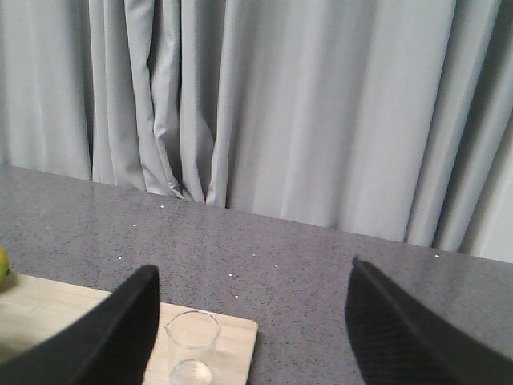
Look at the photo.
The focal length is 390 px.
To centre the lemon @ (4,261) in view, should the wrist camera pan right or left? left
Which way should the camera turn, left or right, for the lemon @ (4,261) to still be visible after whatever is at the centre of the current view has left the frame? left
